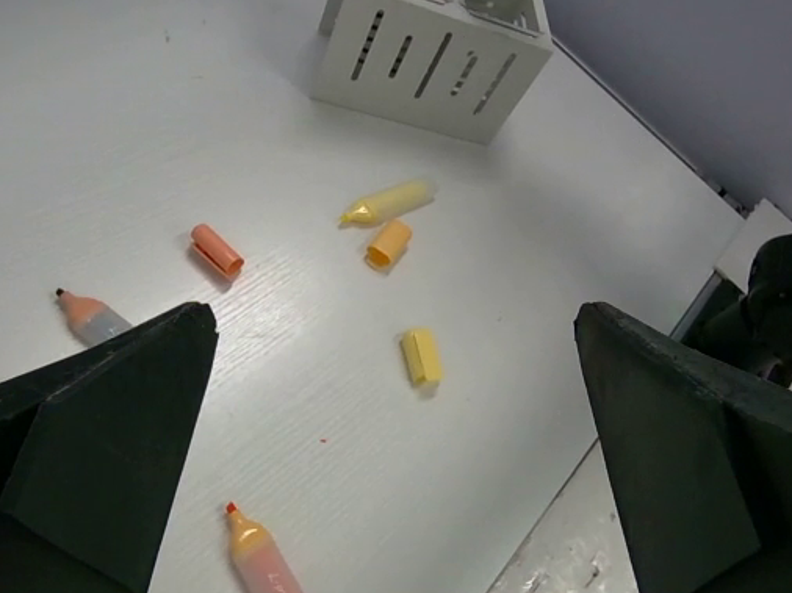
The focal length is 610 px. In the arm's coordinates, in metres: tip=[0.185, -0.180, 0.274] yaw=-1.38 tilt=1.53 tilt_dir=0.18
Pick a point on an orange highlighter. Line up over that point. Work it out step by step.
Orange highlighter: at (273, 585)
Going straight down, the gripper lands at: (241, 531)
Offset right in the image ≈ 0.021 m
Offset up in the image ≈ -0.027 m
Image right, in the arm's axes = (cos(yaw), sin(yaw)) = (cos(-1.38), sin(-1.38)) = (0.190, -0.982)
Image up, in the arm's axes = (-sin(yaw), cos(yaw)) = (0.982, 0.190)
Move = offset right * image right + offset up * image up = 0.021 * (0.190, -0.982) + (-0.027) * (0.982, 0.190) = (-0.023, -0.026) m
New position = tip + move = (0.185, -0.180) + (-0.023, -0.026) = (0.162, -0.206) m
Length of the move = sqrt((-0.023)^2 + (-0.026)^2) = 0.035 m
Lined up before moving (within 0.02 m)? 0.035 >= 0.02, so no
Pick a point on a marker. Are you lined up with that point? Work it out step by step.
Marker: at (94, 323)
Going straight down, the gripper lands at: (241, 531)
Offset right in the image ≈ -0.108 m
Offset up in the image ≈ 0.110 m
Image right, in the arm's axes = (cos(yaw), sin(yaw)) = (cos(-1.38), sin(-1.38)) = (0.190, -0.982)
Image up, in the arm's axes = (-sin(yaw), cos(yaw)) = (0.982, 0.190)
Move = offset right * image right + offset up * image up = -0.108 * (0.190, -0.982) + 0.110 * (0.982, 0.190) = (0.088, 0.127) m
New position = tip + move = (0.185, -0.180) + (0.088, 0.127) = (0.273, -0.053) m
Length of the move = sqrt(0.088^2 + 0.127^2) = 0.155 m
Lined up (within 0.02 m)? 0.155 >= 0.02, so no
